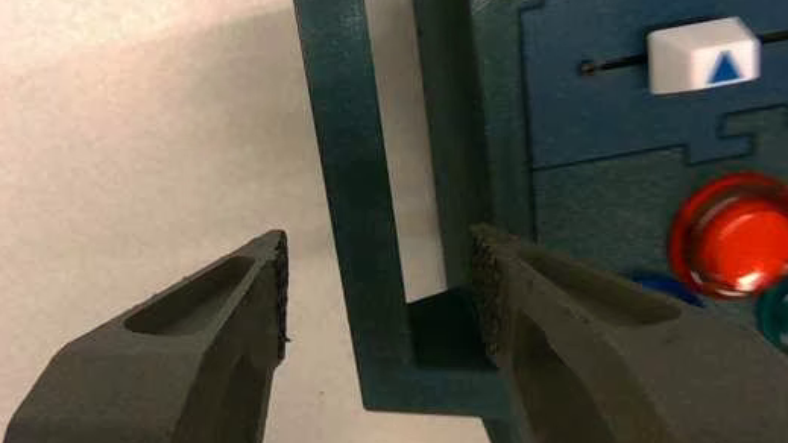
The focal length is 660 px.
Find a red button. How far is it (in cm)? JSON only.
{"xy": [738, 223], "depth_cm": 15.4}
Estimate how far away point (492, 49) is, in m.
0.146
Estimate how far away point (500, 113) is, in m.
0.150
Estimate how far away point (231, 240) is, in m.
0.249
